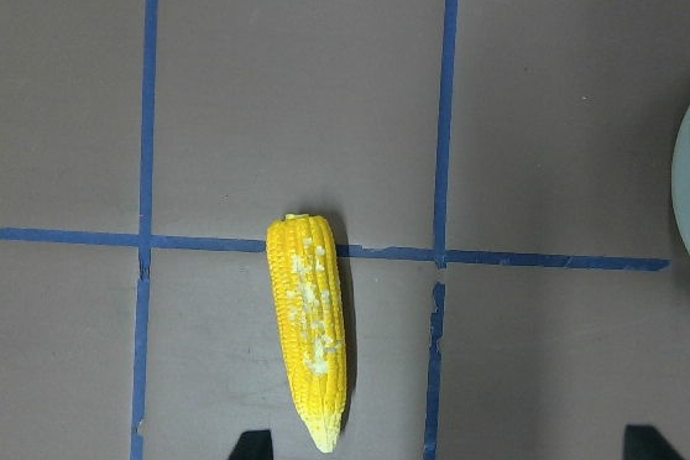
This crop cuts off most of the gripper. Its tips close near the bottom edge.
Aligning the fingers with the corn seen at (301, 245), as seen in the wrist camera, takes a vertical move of 2 centimetres up.
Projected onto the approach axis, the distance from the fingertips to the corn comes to 26 centimetres.
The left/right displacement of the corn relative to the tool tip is 9 centimetres to the left.
